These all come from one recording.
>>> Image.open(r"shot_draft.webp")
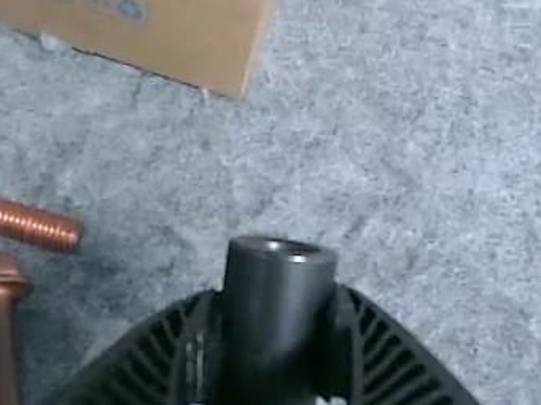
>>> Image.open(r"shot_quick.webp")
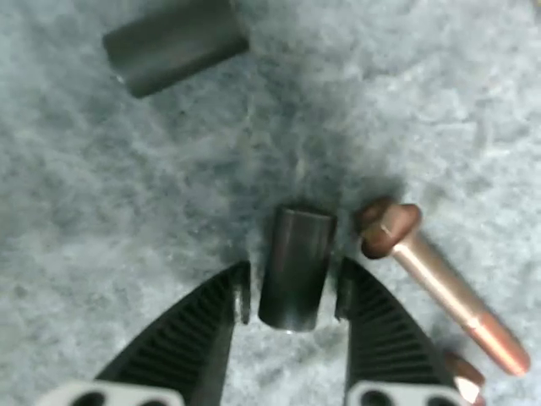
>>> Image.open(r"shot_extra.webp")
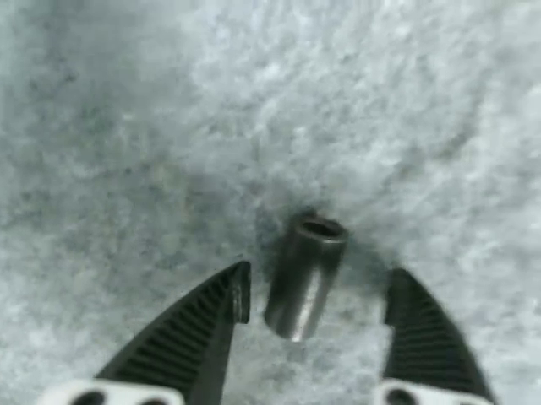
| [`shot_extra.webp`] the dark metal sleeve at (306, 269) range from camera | 4.3 in. |
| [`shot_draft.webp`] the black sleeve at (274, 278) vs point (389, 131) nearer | The black sleeve at (274, 278). |
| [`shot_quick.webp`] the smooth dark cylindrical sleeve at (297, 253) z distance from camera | 4.8 in. |
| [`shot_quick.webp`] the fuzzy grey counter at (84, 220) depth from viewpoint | 5.1 in. |
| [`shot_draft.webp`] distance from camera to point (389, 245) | 8.4 in. |
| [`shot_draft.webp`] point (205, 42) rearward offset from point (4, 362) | 1.8 in. |
